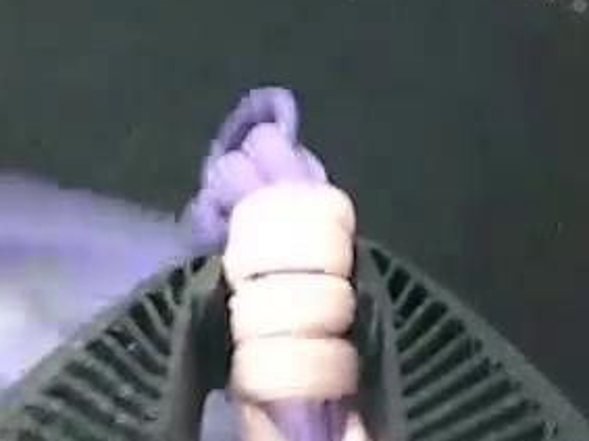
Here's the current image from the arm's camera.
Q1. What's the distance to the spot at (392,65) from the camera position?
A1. 409 mm

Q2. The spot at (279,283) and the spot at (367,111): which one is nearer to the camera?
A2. The spot at (279,283)

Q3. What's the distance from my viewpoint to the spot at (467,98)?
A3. 404 mm

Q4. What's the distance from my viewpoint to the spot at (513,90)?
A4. 405 mm

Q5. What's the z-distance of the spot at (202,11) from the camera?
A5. 417 mm

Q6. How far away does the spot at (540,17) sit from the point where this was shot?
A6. 420 mm

